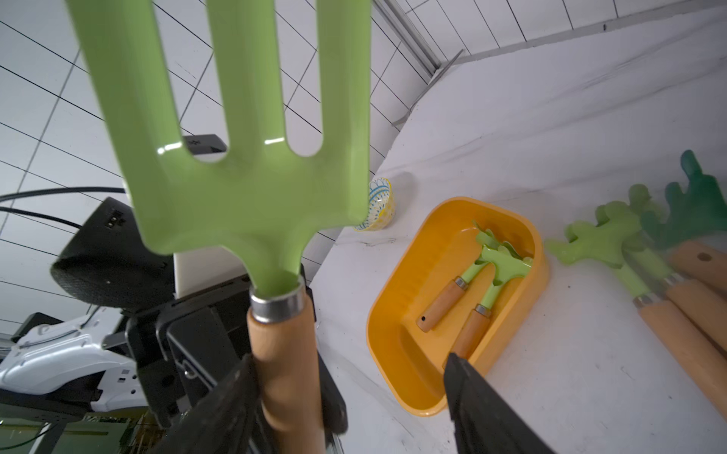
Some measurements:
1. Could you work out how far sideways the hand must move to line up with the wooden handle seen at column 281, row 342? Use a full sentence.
To line the gripper up with the wooden handle seen at column 281, row 342, it needs to move 0.9 inches to the left.
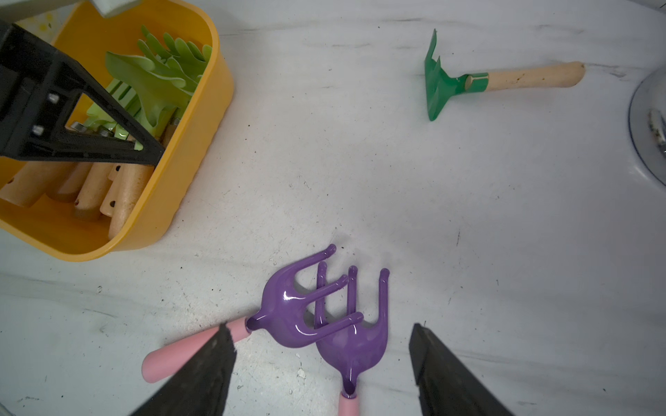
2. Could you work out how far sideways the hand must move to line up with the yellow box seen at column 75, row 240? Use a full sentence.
To line the gripper up with the yellow box seen at column 75, row 240, it needs to move 8.9 inches to the left.
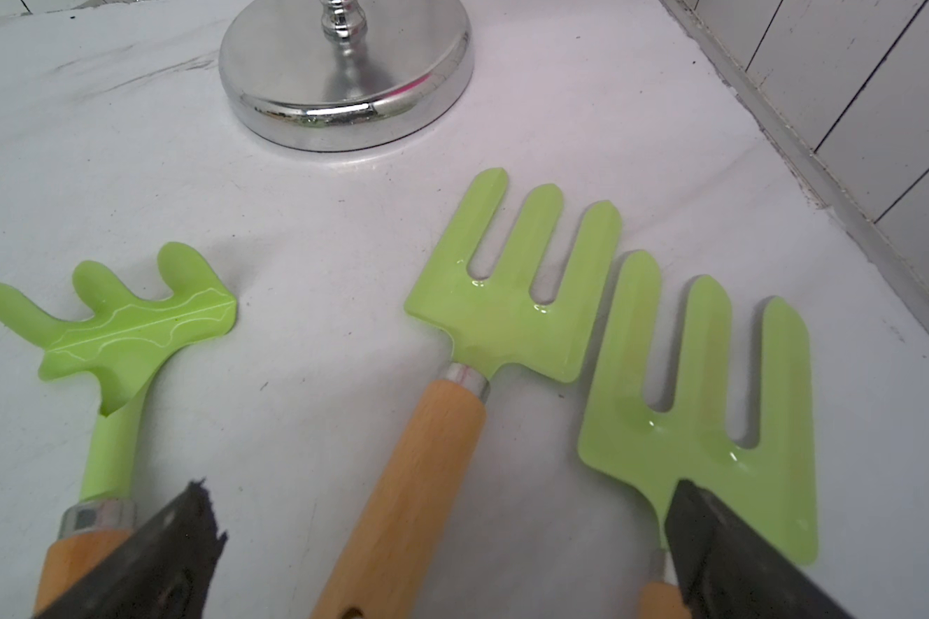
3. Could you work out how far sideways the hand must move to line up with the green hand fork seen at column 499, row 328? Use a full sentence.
To line the gripper up with the green hand fork seen at column 499, row 328, it needs to move 0.7 inches to the right.
